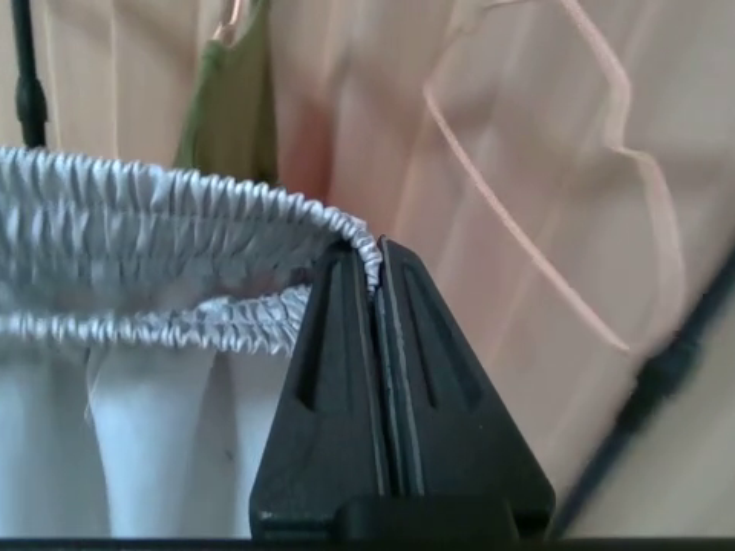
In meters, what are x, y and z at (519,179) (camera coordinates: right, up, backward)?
(0.177, 0.111, -0.595)

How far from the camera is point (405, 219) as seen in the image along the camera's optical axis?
2.183ft

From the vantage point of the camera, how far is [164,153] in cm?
75.2

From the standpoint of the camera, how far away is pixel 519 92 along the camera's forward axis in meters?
0.554

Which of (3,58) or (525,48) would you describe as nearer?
(525,48)

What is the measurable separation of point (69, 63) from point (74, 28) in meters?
0.055

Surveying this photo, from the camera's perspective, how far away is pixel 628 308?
24.19 inches

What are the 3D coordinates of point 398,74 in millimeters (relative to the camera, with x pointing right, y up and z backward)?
(36, 235, -587)

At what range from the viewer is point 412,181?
0.639 m

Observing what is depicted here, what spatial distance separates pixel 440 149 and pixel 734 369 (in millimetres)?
427

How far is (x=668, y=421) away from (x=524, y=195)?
351mm

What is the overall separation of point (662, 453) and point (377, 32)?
0.649 meters

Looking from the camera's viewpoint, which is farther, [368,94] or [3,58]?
[3,58]

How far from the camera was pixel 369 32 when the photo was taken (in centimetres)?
57.9

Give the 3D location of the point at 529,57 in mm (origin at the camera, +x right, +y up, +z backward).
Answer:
(170, 230, -536)

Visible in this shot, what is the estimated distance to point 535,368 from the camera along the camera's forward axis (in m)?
0.693

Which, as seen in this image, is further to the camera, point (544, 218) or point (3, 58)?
point (3, 58)

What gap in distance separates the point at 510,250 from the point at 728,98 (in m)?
0.256

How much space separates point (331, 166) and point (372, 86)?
11.9 cm

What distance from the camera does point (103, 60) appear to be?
733mm

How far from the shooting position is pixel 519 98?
55.7cm
